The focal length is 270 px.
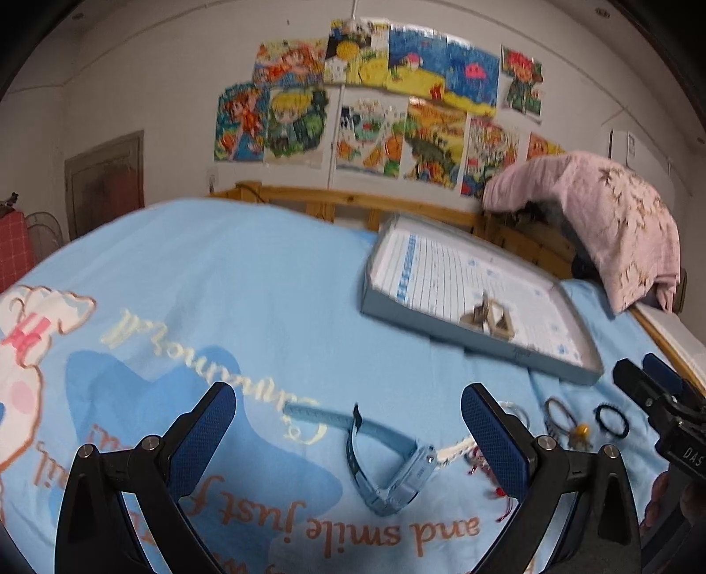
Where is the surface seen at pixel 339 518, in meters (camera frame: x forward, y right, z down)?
(0.131, -0.006, 0.130)

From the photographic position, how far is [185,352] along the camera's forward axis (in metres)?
0.178

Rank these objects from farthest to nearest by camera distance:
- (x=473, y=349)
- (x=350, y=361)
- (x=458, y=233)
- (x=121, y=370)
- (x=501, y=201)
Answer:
(x=501, y=201) > (x=458, y=233) > (x=473, y=349) > (x=350, y=361) > (x=121, y=370)

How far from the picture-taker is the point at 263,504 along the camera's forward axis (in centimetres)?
12.5

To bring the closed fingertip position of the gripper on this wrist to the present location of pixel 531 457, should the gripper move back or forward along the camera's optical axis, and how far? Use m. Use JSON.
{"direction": "back", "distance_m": 0.076}

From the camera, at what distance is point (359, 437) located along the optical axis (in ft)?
0.602

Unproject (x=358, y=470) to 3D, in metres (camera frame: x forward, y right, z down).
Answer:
(0.151, 0.006, 0.104)

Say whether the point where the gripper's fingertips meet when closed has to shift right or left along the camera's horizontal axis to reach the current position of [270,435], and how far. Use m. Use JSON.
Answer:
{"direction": "left", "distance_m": 0.053}

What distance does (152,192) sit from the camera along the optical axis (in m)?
1.043

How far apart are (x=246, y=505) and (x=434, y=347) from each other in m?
0.227

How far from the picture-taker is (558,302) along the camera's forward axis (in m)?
0.393

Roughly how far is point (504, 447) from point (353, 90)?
1.195 meters

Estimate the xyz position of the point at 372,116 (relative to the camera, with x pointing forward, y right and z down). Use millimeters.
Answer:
(893, 95, -765)

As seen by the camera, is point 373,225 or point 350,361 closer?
point 350,361

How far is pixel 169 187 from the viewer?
103.8 centimetres

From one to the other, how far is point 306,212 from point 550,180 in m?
0.906

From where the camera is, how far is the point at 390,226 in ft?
1.380

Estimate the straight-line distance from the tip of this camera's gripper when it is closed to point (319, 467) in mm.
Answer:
79

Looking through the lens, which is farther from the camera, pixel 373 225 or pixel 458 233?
pixel 373 225

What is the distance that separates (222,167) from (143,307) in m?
1.108

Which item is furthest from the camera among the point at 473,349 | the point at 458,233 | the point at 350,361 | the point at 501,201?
the point at 501,201

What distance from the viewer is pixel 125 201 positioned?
1054 mm

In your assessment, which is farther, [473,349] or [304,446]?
[473,349]

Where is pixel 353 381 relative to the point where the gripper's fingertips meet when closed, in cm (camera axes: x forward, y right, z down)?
(9.1, 0.4, 2.7)

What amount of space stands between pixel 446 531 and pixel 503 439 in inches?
4.60

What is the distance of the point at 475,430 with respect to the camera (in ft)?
0.293

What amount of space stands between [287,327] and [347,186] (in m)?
0.964
